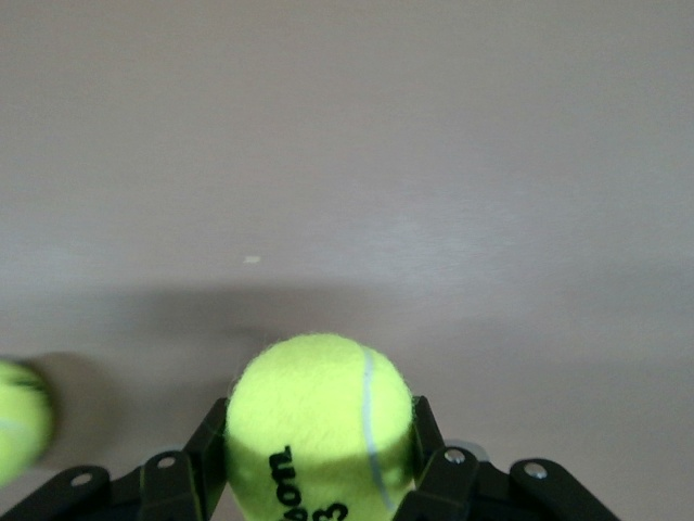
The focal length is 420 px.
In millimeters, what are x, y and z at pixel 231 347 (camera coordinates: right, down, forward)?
(-69, 50, 245)

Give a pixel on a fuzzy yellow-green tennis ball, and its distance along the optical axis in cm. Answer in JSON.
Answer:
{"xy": [317, 424], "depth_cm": 12.3}

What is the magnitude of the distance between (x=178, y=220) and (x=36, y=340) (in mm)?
108

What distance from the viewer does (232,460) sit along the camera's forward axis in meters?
0.130

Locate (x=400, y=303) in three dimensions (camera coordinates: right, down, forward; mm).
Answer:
(30, 24, 247)

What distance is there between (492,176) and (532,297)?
76 millimetres

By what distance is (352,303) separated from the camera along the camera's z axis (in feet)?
0.809

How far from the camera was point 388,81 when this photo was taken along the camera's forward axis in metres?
0.250

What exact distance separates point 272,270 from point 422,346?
0.098 m

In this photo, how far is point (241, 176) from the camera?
0.248 metres

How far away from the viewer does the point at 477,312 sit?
0.810ft

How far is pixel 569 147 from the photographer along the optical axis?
0.250 m

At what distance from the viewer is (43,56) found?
247 millimetres

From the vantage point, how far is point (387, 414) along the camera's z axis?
12.9 centimetres

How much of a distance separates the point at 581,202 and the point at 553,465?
7.51 inches
